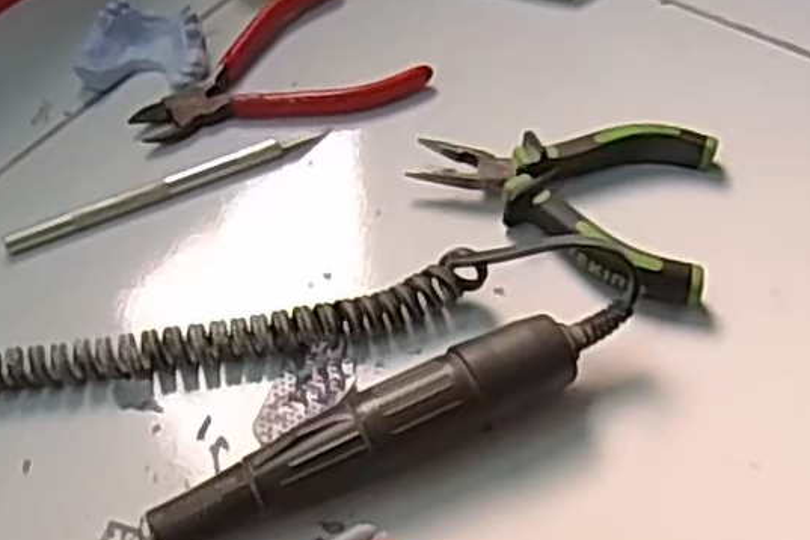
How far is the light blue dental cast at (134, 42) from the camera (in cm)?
45.8
